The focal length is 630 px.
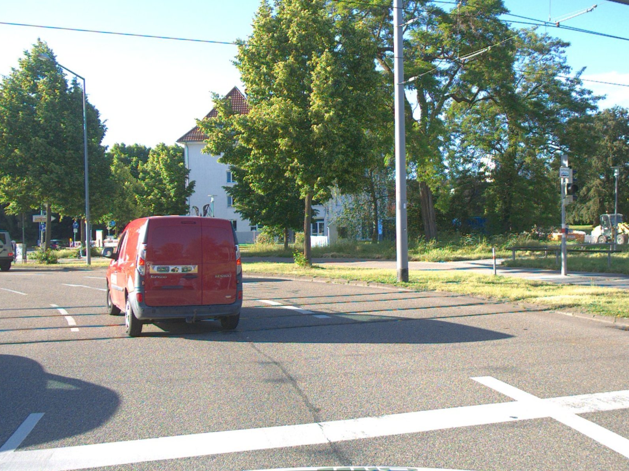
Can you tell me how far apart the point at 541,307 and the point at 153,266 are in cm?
773

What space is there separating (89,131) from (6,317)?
27682 mm

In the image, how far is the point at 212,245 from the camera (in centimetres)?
941

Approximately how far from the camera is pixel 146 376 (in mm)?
6947

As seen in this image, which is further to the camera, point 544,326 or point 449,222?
point 449,222

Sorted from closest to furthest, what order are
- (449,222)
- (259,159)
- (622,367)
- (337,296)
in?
(622,367) < (337,296) < (259,159) < (449,222)

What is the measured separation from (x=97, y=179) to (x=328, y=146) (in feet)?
65.4

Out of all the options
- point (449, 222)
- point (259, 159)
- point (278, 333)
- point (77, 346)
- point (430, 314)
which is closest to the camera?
point (77, 346)

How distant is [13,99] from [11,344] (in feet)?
98.9

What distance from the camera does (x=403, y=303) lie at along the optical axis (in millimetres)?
13601

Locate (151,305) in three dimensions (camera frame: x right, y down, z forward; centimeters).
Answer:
(-230, 94, 907)

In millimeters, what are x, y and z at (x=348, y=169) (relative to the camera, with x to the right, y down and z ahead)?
(1285, -2398, 24021)

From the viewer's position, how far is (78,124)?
117 feet

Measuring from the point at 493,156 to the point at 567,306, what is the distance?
25.4 meters

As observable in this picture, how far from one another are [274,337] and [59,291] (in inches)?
427

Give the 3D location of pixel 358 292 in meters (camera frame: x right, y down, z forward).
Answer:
(1.15, 1.40, 16.38)

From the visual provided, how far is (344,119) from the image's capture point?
2358cm

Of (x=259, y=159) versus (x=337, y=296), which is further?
(x=259, y=159)

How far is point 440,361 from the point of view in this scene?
7.49 m

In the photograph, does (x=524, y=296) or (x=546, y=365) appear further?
(x=524, y=296)

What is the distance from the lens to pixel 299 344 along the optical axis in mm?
8785

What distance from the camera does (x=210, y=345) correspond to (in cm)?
885

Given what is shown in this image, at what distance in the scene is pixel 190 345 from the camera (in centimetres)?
880
